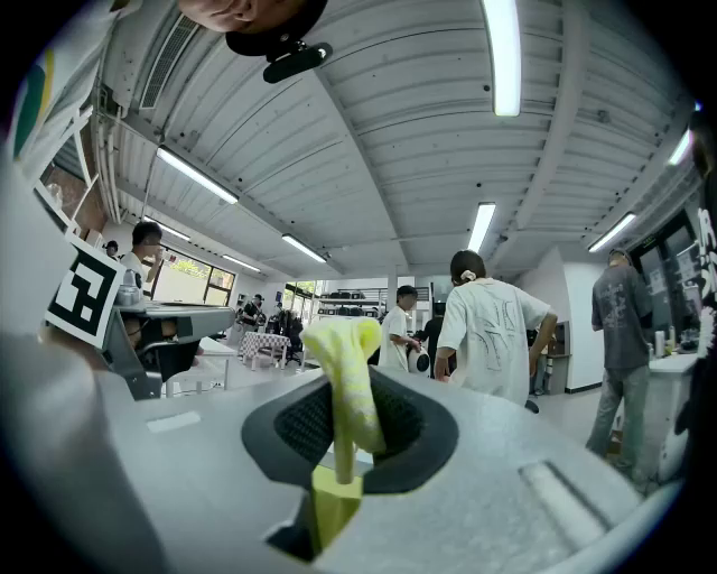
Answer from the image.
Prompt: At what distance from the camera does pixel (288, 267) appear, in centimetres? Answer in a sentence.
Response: Looking through the camera, pixel (288, 267) is about 509.2 cm away.

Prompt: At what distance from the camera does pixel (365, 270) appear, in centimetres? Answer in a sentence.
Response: Looking through the camera, pixel (365, 270) is about 466.0 cm away.

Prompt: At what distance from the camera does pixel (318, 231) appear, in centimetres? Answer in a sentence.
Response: Looking through the camera, pixel (318, 231) is about 319.5 cm away.

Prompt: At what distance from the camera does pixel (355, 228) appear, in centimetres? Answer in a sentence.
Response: Looking through the camera, pixel (355, 228) is about 297.8 cm away.

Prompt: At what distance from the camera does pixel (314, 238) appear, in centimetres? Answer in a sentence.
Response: Looking through the camera, pixel (314, 238) is about 346.6 cm away.

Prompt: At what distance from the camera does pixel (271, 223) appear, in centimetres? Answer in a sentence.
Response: Looking through the camera, pixel (271, 223) is about 272.3 cm away.

